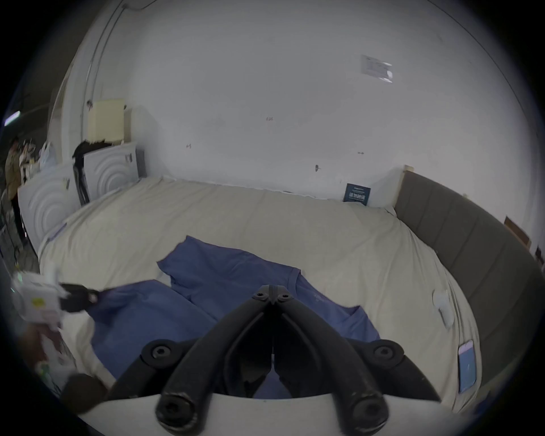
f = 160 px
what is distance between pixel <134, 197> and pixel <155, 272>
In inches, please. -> 26.9 inches
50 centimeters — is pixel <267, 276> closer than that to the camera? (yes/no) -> Yes
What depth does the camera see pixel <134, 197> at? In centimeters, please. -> 71.6 centimeters
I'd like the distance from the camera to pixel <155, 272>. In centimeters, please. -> 33.5 centimeters
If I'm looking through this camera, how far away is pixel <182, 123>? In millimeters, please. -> 1007 millimeters
